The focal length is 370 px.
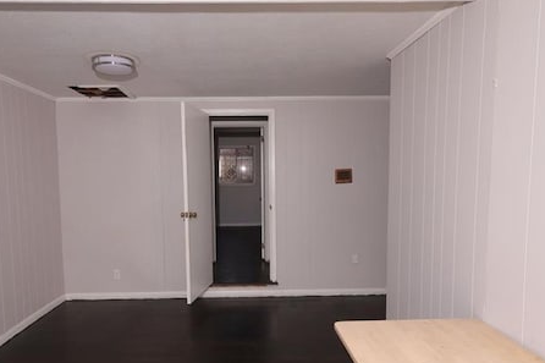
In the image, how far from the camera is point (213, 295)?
12.9 ft

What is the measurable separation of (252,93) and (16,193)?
91.2 inches

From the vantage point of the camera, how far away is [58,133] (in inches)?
148

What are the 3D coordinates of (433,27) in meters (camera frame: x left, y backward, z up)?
(-0.83, -2.09, 0.80)

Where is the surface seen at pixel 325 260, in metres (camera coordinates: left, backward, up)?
(-0.56, -4.02, -0.86)

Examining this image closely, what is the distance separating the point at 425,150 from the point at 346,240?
207cm

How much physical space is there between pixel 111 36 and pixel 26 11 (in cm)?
43

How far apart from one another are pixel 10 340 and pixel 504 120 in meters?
3.60

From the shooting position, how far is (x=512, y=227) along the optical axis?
1.43 metres

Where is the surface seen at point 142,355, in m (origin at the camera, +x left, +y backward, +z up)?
(0.97, -2.63, -1.29)

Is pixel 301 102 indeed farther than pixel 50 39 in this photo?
Yes

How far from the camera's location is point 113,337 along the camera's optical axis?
2.91 meters

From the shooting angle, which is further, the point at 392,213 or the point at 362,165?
the point at 362,165

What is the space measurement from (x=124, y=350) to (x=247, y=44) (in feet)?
7.75

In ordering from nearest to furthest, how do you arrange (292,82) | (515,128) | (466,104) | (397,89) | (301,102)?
(515,128), (466,104), (397,89), (292,82), (301,102)

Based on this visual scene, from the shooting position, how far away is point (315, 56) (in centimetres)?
260

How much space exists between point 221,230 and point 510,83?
7212 mm

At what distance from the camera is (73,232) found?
3781 mm

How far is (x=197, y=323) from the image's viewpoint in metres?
3.23

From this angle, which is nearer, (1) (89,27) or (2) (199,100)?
(1) (89,27)

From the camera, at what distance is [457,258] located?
179cm

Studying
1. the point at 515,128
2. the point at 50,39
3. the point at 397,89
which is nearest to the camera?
the point at 515,128

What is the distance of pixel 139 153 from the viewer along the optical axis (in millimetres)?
3856
